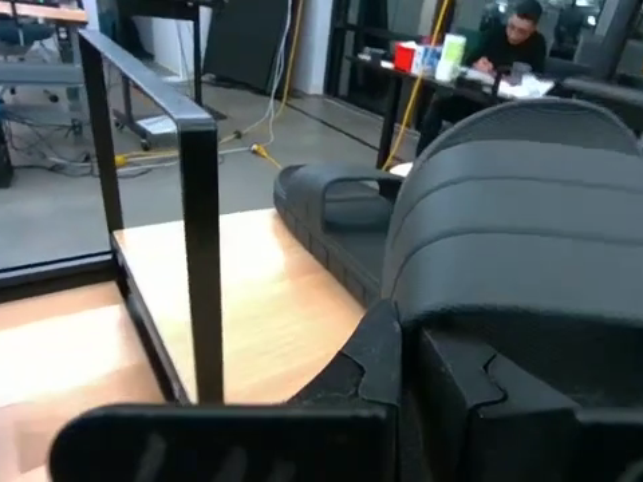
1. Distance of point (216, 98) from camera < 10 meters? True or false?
true
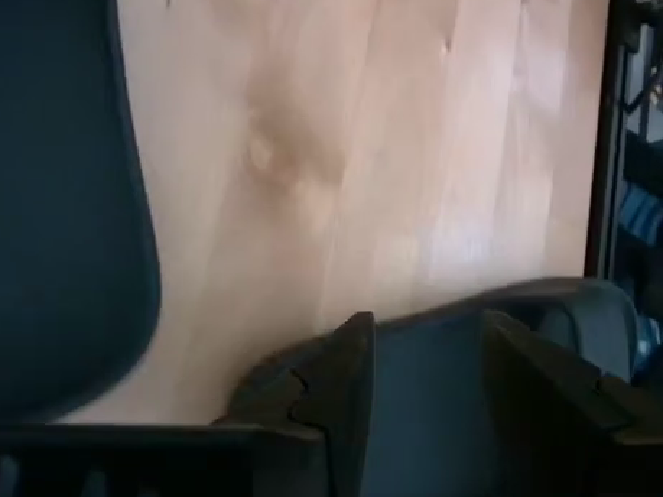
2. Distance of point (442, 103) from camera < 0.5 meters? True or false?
true
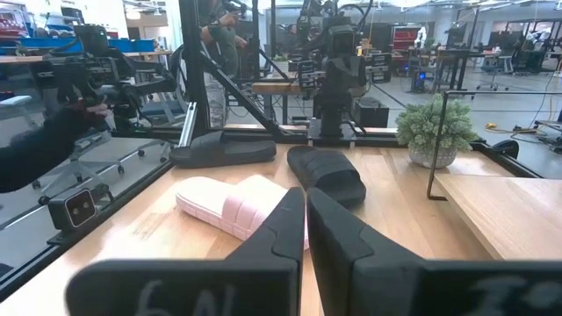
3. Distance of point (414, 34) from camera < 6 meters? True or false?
true
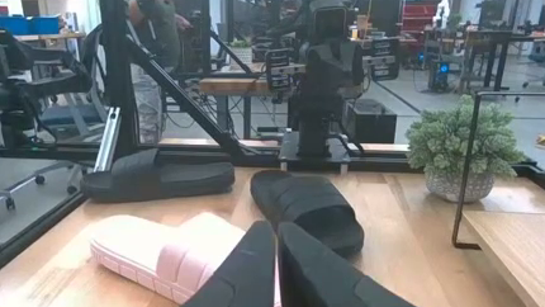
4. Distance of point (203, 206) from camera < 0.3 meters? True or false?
false
